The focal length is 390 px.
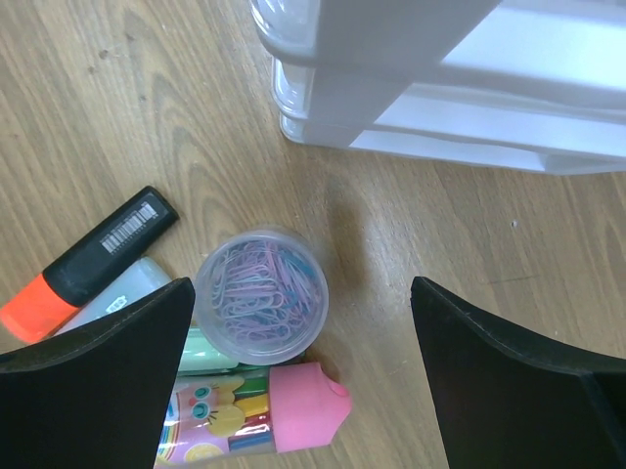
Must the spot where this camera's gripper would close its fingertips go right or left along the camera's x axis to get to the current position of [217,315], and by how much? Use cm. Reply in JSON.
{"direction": "left", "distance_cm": 4.0}

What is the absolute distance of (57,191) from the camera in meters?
0.209

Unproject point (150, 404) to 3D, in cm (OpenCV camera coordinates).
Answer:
(-4.9, 4.9, 11.2)

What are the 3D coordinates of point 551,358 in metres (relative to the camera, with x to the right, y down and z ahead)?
(0.044, 0.023, 0.072)

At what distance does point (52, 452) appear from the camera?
0.072 meters

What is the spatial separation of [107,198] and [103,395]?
0.496 ft

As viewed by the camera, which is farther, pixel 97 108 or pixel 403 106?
pixel 97 108

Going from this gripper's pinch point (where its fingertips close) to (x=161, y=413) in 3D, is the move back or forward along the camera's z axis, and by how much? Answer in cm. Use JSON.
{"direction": "back", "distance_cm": 2.9}

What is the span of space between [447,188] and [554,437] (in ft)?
0.564

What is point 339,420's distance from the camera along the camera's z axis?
19.2 centimetres

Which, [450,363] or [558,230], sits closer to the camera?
[450,363]

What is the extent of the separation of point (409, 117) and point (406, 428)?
190 mm

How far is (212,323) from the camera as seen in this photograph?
18.0 cm

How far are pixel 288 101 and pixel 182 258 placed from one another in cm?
11.9

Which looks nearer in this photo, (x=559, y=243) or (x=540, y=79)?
(x=540, y=79)

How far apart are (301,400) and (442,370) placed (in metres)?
0.097

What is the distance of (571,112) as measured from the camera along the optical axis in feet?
0.423

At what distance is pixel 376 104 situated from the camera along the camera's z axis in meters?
0.110

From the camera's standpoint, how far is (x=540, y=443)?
66 millimetres

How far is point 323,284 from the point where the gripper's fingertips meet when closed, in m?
0.026

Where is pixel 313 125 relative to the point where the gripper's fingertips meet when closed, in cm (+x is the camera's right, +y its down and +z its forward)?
(0.5, -6.4, 0.4)

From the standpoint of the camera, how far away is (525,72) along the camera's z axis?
0.235 feet

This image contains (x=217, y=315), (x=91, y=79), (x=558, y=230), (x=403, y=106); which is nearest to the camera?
(x=403, y=106)

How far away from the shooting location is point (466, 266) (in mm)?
225

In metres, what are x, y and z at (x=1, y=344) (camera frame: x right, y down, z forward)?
(-0.180, 0.062, 0.218)

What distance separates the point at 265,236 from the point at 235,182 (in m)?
0.052

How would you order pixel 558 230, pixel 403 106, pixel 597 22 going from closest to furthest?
1. pixel 597 22
2. pixel 403 106
3. pixel 558 230
